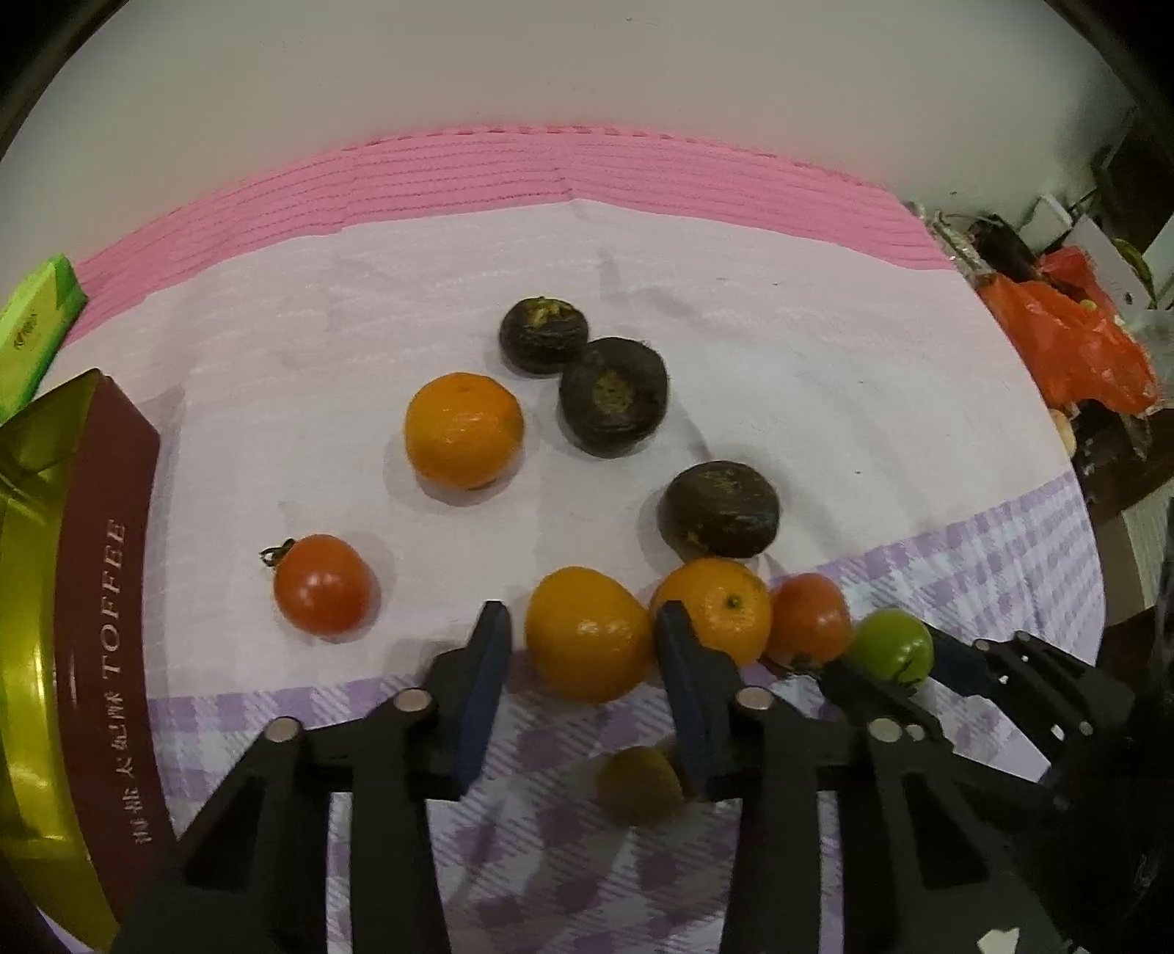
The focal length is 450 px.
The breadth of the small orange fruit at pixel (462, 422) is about 39 millimeters.
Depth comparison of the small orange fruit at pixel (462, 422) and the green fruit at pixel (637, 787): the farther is the small orange fruit.
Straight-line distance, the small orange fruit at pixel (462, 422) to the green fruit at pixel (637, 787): 118 millimeters.
